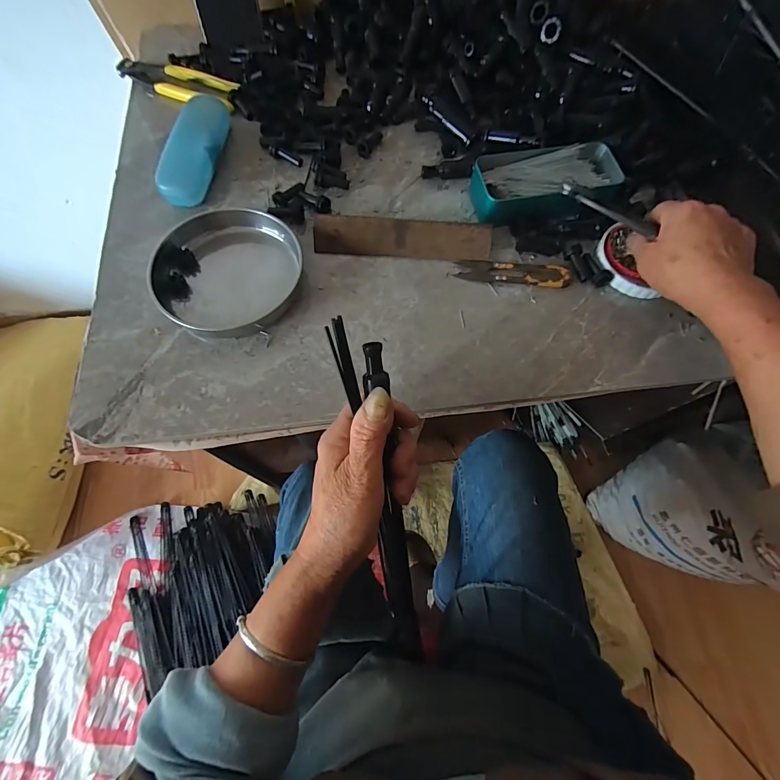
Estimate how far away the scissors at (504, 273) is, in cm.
40.1
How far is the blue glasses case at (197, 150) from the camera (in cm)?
43.5
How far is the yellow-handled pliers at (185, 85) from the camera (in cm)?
50.6
